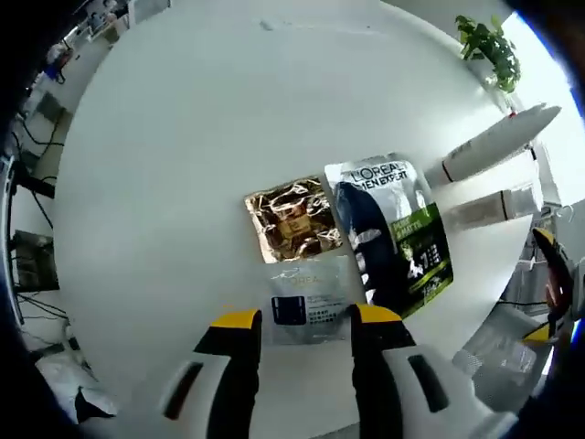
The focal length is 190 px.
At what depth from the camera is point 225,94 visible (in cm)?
16.7

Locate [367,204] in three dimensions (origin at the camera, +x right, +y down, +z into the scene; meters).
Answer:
(0.061, -0.013, 0.157)

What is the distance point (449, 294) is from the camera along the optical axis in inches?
6.18

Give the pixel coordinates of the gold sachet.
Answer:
(292, 220)

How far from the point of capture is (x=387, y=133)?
0.178 meters

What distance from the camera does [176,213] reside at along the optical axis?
0.142 m

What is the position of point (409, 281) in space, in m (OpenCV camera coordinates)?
(0.106, 0.057, 0.150)

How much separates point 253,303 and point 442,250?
19.5 cm

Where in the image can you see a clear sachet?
[305, 294]

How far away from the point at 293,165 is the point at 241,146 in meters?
0.050

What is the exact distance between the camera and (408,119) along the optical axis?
18.8cm

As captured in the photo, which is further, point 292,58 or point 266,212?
point 292,58

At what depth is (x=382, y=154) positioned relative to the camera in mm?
172

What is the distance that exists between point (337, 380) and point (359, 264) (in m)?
0.117

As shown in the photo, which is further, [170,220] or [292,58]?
[292,58]

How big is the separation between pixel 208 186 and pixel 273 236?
70mm

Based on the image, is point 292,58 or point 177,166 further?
point 292,58

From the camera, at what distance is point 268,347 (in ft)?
0.432

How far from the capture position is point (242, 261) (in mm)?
142
